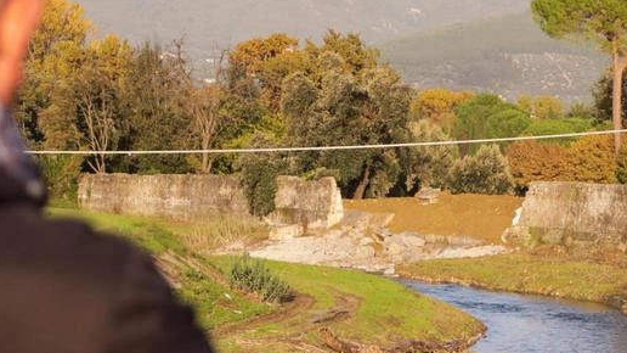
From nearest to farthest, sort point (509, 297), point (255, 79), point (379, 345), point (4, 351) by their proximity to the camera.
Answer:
point (4, 351) < point (379, 345) < point (509, 297) < point (255, 79)

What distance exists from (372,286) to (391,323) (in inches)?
201

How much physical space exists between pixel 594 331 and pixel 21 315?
120 ft

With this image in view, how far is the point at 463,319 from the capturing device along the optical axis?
123ft

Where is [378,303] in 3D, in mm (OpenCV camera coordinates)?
(1536, 3005, 35485)

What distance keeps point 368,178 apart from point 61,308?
201 ft

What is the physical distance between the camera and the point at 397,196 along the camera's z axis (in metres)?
64.2

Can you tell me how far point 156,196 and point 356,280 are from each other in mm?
23231

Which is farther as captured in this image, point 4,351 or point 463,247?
point 463,247

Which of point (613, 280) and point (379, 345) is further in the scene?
point (613, 280)

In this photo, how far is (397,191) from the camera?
212 ft

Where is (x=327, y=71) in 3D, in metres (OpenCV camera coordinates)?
(0.59, -4.50, 64.60)

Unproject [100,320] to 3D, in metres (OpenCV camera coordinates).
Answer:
(-0.22, 0.15, 1.51)

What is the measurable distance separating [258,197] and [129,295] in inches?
2328

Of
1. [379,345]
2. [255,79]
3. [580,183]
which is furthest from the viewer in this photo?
[255,79]

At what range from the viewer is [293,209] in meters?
58.8

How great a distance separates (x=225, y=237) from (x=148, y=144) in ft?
38.6

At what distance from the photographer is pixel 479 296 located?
4619 centimetres

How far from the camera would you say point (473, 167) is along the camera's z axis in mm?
66664

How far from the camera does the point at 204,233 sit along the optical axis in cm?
5613

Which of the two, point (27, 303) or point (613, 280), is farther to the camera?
point (613, 280)

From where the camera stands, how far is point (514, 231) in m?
55.7

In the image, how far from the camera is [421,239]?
55.8 metres
